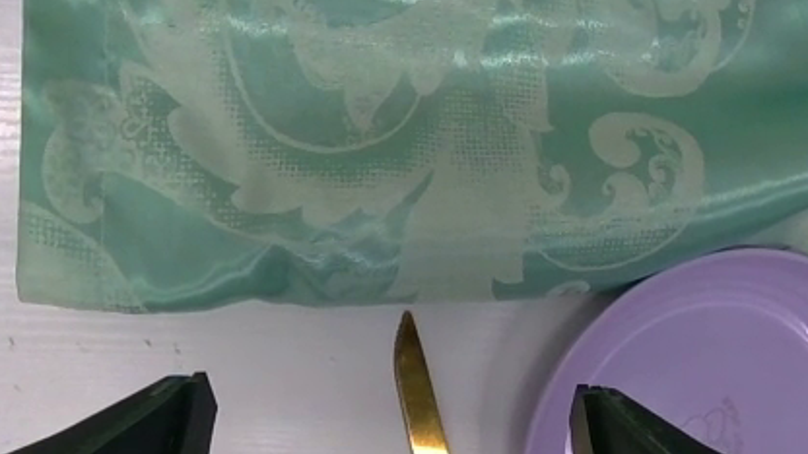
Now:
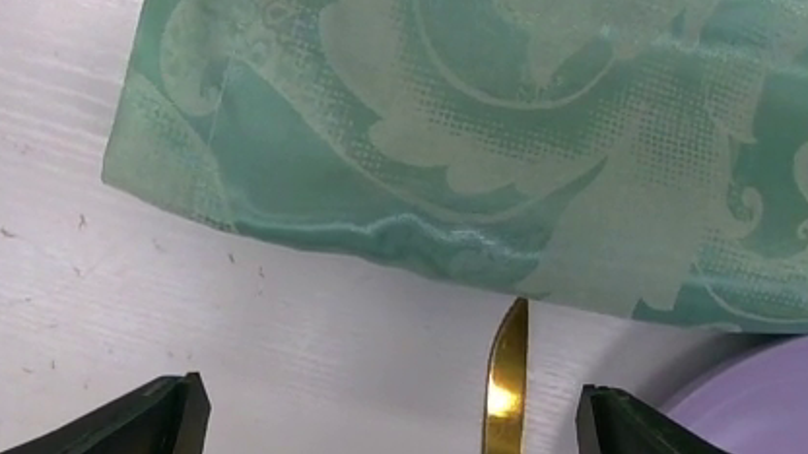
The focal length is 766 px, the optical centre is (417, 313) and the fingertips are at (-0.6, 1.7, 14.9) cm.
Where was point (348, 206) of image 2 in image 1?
[231, 262]
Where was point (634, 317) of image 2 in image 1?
[496, 297]
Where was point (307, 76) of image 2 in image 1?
[170, 167]
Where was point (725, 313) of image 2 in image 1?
[567, 272]
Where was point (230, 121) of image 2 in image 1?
[115, 220]
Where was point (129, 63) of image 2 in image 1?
[19, 196]
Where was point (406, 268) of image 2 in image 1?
[294, 301]
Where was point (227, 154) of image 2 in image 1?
[120, 248]
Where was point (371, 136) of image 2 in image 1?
[234, 202]
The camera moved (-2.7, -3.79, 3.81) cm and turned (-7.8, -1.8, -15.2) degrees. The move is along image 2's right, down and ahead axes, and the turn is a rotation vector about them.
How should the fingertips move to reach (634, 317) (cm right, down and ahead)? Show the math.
Match in image 1: (496, 297)
Lens distortion: small
With the camera's turn undone = (496, 297) rotated by (7.8, 1.8, 15.2) degrees = (536, 218)
Shift in y = 218 - 317 = -99 px
Pixels from centre = 218 - 313 = -95 px
Depth = (focal length * move down - pixels from centre * move ahead) / shift = (766 * (-3.79) - (-95) * 3.81) / (-99) = (-2903.14 - (-361.95)) / (-99) = -2541.19 / (-99) = 25.7 cm
Right of the camera = (x - centre x) * depth / focal length = (634 - 417) * 25.7 / 766 = 7.3 cm
Down from the camera = (y - centre y) * depth / focal length = (317 - 313) * 25.7 / 766 = 0.1 cm
From the fingertips = (right, down, depth) - fingertips = (7.3, 0.1, 25.7) - (-0.6, 1.7, 14.9) = (7.9, -1.6, 10.8) cm
Would closing now pinch that exact spot? no
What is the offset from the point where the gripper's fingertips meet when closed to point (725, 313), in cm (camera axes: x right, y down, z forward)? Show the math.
Match in image 1: (567, 272)
Lens distortion: small
With the camera's turn undone = (567, 272) rotated by (7.8, 1.8, 15.2) degrees = (614, 212)
Shift in x = 614 - 725 = -111 px
Pixels from centre = 614 - 417 = 197 px
Depth = (focal length * move right - pixels from centre * move ahead) / shift = (766 * (-2.7) - 197 * 3.81) / (-111) = (-2068.2 - 750.57) / (-111) = -2818.77 / (-111) = 25.4 cm
Right of the camera = (x - centre x) * depth / focal length = (725 - 417) * 25.4 / 766 = 10.2 cm
Down from the camera = (y - centre y) * depth / focal length = (313 - 313) * 25.4 / 766 = 0.0 cm
From the fingertips = (right, down, depth) - fingertips = (10.2, 0.0, 25.4) - (-0.6, 1.7, 14.9) = (10.8, -1.7, 10.5) cm
Would closing now pinch that exact spot? no
